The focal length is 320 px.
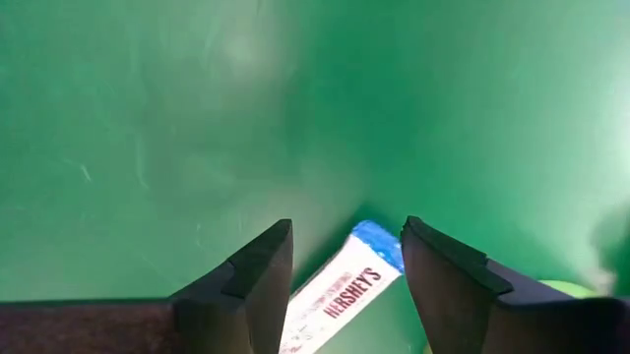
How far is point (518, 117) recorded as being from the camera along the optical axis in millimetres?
125

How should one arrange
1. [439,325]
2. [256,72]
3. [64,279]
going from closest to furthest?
1. [439,325]
2. [256,72]
3. [64,279]

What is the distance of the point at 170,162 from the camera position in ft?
0.407

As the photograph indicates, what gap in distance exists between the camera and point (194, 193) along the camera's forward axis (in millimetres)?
129

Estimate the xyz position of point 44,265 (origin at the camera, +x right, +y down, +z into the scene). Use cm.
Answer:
(-11.8, 3.8, 13.6)

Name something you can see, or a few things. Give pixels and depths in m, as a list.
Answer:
- white-and-blue packet (340,289): 0.140 m

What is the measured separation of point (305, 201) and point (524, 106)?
3.68 inches

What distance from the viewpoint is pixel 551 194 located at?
0.136 meters

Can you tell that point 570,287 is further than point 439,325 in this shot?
Yes

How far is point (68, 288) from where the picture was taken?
141 millimetres

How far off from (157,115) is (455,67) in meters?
0.112

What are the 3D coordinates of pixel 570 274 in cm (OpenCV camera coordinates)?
(12.0, 4.6, 15.1)

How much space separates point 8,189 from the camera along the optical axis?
0.124m

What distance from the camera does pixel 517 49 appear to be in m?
0.116

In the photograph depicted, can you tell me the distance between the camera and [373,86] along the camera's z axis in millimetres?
118

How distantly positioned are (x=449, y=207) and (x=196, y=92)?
0.365ft

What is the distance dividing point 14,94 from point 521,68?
0.184 metres

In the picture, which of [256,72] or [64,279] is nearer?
[256,72]
